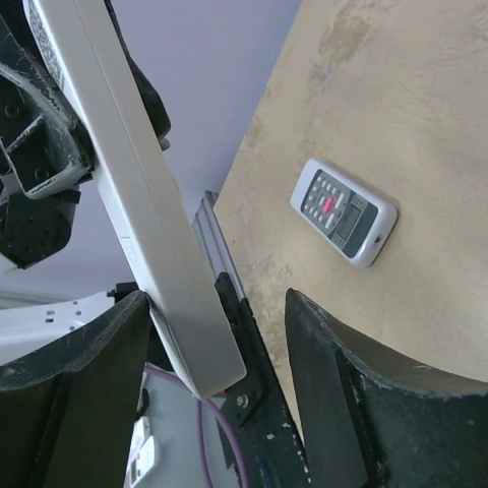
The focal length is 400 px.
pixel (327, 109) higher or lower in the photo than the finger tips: Higher
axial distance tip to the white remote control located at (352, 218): 6 in
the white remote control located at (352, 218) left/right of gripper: Right
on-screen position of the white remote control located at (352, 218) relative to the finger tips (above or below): Above
